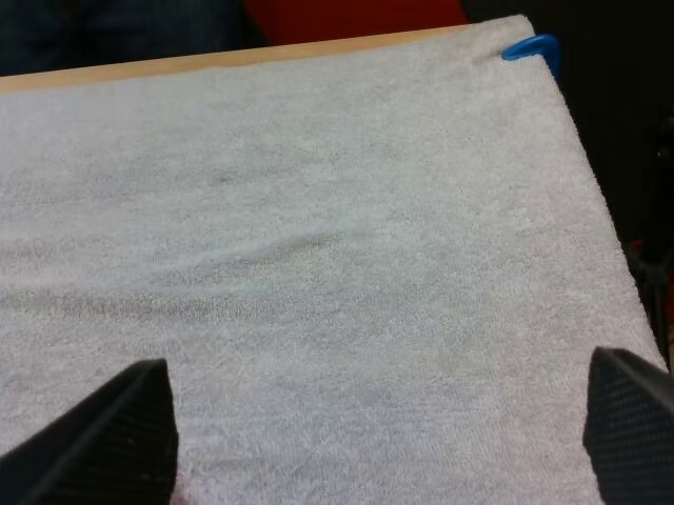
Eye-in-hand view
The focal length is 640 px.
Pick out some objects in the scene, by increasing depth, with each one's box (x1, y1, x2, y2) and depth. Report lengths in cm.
- white towel: [0, 17, 661, 505], 42.7 cm
- blue plastic clip: [501, 35, 560, 79], 59.7 cm

